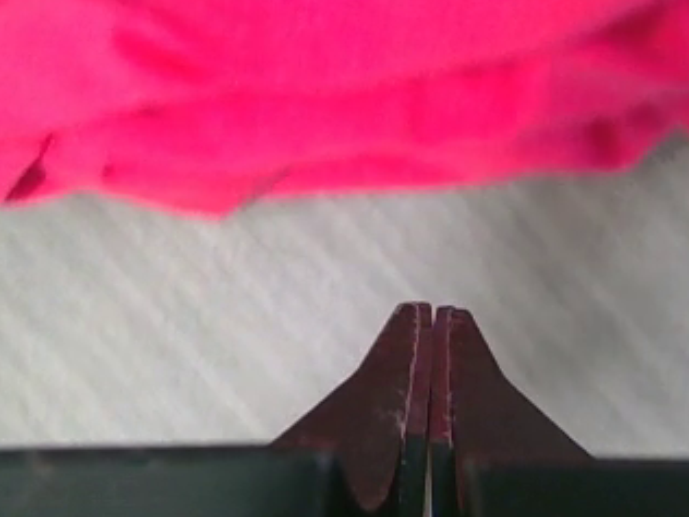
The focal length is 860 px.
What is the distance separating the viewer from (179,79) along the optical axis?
16.9cm

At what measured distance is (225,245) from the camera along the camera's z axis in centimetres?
21.9

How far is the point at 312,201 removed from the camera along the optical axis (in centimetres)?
21.3

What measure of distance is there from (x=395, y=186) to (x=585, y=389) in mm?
68

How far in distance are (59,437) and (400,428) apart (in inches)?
6.60

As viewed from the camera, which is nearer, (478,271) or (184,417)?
(478,271)

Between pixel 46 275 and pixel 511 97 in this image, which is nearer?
pixel 511 97

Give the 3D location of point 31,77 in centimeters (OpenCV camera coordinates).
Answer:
(-6.1, -3.6, 17.6)

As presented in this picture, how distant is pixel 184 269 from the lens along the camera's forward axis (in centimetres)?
22.2

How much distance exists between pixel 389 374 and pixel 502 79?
0.228 ft

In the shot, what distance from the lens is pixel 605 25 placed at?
5.49 inches

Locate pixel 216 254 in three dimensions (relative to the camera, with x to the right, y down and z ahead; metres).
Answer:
(-0.031, -0.001, 0.220)

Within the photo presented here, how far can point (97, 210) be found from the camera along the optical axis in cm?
22.6

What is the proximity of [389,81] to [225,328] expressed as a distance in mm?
88

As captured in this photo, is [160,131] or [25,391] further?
[25,391]

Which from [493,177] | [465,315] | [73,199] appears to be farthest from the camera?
[73,199]

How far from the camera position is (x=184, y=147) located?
17.8cm

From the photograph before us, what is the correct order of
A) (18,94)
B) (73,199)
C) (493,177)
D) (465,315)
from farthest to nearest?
(73,199) > (493,177) > (18,94) > (465,315)

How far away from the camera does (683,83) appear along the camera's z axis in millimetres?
146

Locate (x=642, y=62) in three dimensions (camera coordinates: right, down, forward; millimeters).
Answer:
(52, -34, 143)

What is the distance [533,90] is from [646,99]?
0.078ft

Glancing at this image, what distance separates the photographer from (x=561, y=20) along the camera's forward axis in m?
0.140

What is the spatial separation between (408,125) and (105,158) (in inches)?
2.48
